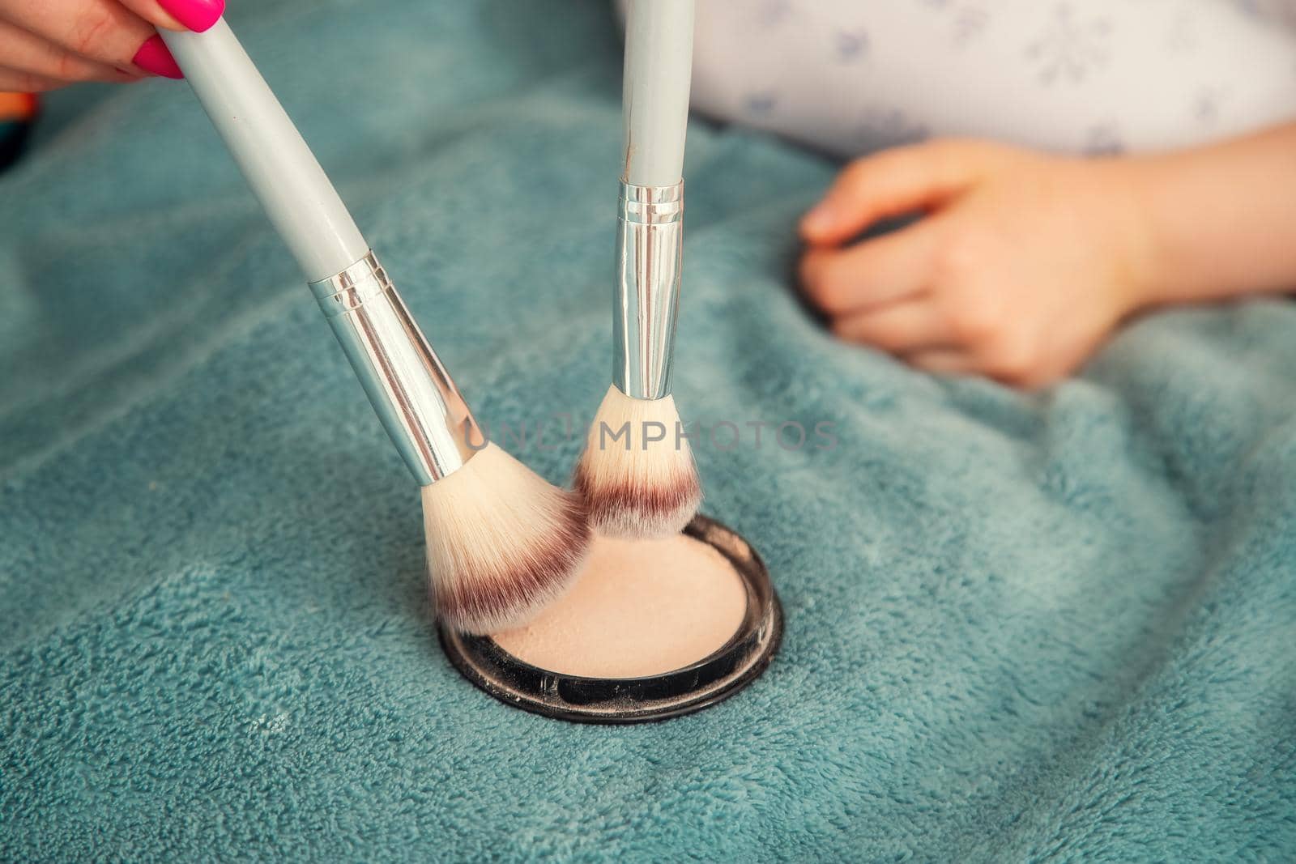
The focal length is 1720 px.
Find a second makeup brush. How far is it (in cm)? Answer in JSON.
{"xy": [395, 367], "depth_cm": 29.3}
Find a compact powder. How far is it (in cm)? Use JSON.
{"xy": [637, 611], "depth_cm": 33.0}
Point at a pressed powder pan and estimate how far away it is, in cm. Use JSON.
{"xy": [643, 687], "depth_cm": 30.7}
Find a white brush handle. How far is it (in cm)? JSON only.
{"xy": [270, 151], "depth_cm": 27.7}
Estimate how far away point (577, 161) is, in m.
0.464
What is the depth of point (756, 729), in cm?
30.5
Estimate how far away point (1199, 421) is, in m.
0.378
